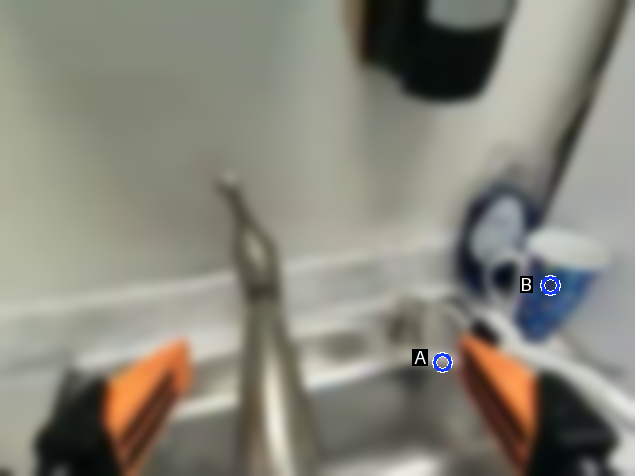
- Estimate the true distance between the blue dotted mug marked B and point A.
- In the real scene, the blue dotted mug marked B and point A are separated by 16.4 cm, point to point.
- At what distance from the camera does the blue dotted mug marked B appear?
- From where the picture was taken, the blue dotted mug marked B is about 40.3 cm away.
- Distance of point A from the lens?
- Along the camera's viewing axis, point A is 44.7 cm out.
